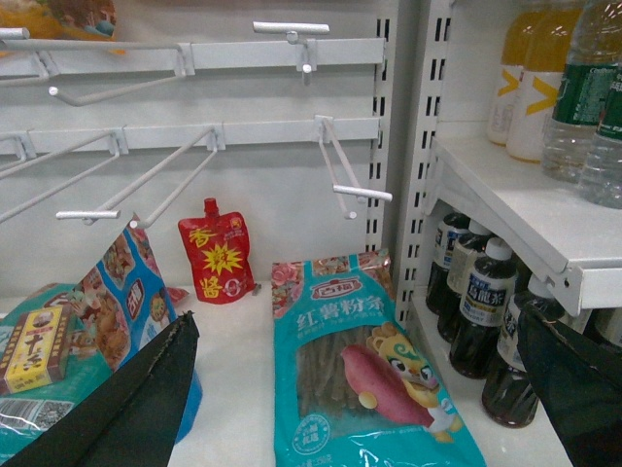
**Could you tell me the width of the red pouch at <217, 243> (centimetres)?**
9.4

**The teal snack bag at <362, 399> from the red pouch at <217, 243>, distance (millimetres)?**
316

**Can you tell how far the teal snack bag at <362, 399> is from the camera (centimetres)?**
41.8

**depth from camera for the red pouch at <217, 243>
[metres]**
0.595

